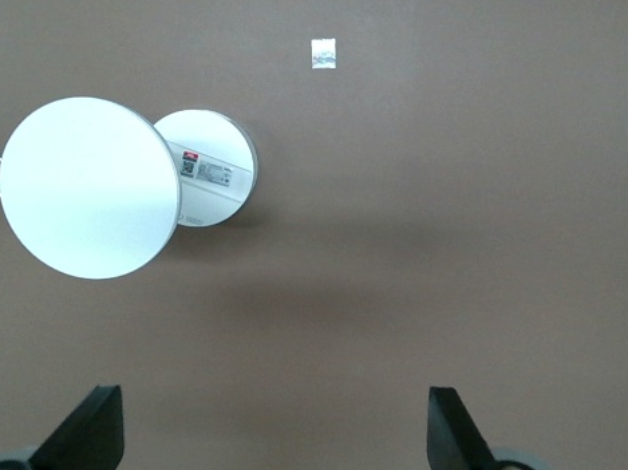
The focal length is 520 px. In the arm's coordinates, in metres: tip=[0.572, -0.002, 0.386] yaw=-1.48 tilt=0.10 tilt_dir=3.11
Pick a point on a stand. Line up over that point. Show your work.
Stand: pixel (93, 188)
Spot straight below the gripper: (304, 193)
Offset right in the image ≈ -0.128 m
Offset up in the image ≈ 0.043 m
Image right, in the arm's axes = (cos(yaw), sin(yaw)) = (cos(-1.48), sin(-1.48)) = (0.091, -0.996)
Image up, in the arm's axes = (-sin(yaw), cos(yaw)) = (0.996, 0.091)
Move = offset right · image right + offset up · image up = -0.128 · (0.091, -0.996) + 0.043 · (0.996, 0.091) = (0.031, 0.131) m
Target = tip + move = (0.572, -0.002) + (0.031, 0.131) = (0.603, 0.129) m
Length of the move = √(0.031² + 0.131²) = 0.135 m
Lined up before the move (within 0.02 m)? 0.135 ≥ 0.02, so no
